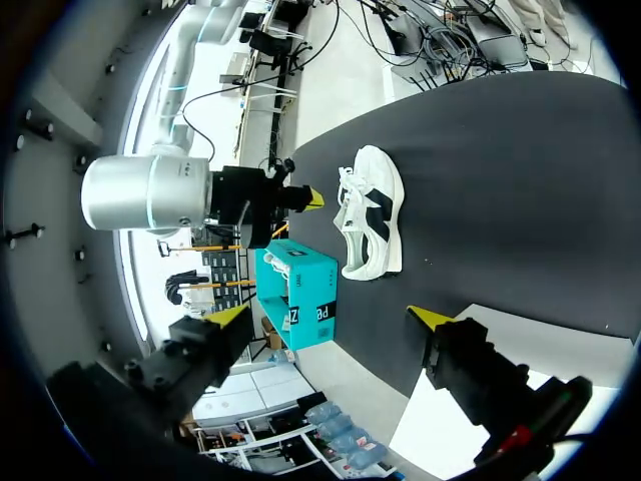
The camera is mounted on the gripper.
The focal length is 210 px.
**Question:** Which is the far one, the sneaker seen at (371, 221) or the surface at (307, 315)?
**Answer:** the surface at (307, 315)

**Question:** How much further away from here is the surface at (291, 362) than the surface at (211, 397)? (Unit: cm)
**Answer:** about 106 cm

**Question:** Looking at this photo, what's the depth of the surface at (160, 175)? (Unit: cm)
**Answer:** about 18 cm

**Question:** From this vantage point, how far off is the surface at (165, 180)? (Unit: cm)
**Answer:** about 19 cm

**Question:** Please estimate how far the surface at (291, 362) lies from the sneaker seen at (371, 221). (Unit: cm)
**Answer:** about 353 cm

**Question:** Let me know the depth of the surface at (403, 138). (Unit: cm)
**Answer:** about 40 cm

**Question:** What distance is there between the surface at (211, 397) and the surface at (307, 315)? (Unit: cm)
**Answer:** about 301 cm

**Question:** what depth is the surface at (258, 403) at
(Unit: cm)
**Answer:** about 215 cm

